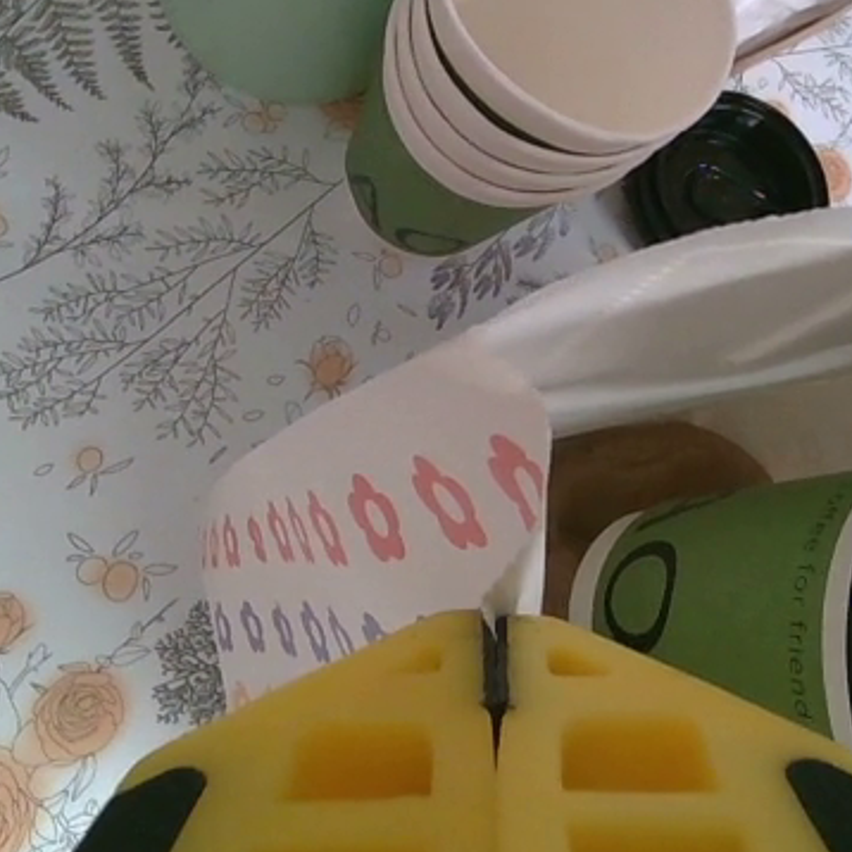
With image rows numbered from the top starting at zero, is the row number of the loose black lid seen at x=731, y=174 larger than that of the takeout coffee seen at x=731, y=596?
Options: no | yes

no

After exchanging the positions of the takeout coffee seen at x=731, y=596 and the loose black lid seen at x=731, y=174, would the camera see the loose black lid seen at x=731, y=174 as the nearer of the two?
Options: yes | no

yes

